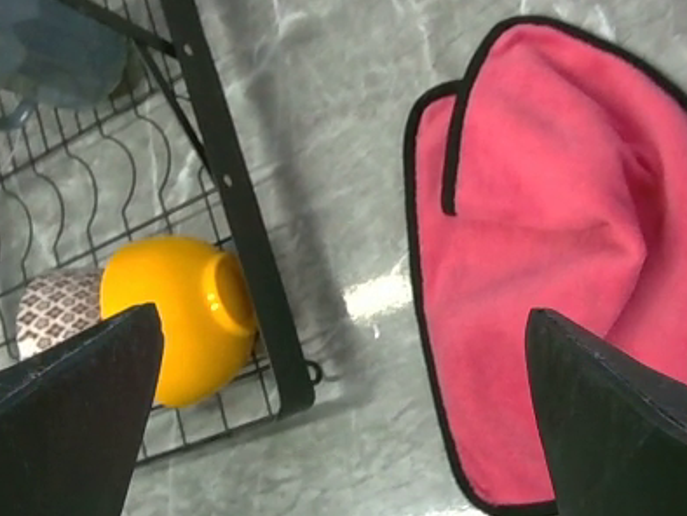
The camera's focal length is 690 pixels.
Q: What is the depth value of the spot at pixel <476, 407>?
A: 0.411 m
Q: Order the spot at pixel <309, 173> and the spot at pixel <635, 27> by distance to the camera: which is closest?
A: The spot at pixel <635, 27>
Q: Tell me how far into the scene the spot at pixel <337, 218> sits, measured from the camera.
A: 0.468 m
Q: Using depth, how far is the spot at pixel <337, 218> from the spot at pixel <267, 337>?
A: 0.101 m
